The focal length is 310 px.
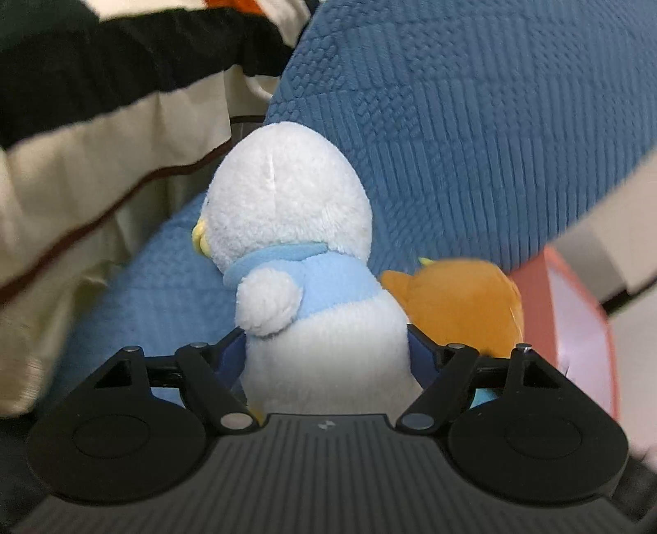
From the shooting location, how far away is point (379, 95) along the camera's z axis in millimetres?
247

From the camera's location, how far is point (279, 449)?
0.167 feet

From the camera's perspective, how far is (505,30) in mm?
166

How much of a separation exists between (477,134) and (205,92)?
25.0 cm

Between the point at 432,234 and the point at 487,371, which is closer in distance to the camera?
the point at 487,371

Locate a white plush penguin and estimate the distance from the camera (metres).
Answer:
(288, 222), 0.147 metres

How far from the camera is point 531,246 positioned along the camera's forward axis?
0.296m

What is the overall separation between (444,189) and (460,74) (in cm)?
12.1

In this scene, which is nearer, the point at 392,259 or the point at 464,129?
the point at 464,129

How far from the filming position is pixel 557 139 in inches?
8.39

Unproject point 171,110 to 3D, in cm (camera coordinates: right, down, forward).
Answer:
(-12.8, -12.1, 19.6)

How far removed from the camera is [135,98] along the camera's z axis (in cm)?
15.8

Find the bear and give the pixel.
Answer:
(460, 300)

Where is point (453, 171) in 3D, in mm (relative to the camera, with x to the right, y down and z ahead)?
(119, -91, 280)

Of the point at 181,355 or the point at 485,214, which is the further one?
the point at 485,214

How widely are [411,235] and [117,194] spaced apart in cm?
29.2

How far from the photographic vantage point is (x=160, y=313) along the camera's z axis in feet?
0.735

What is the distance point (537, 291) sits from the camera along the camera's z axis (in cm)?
29.1

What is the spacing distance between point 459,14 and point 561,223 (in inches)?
9.21
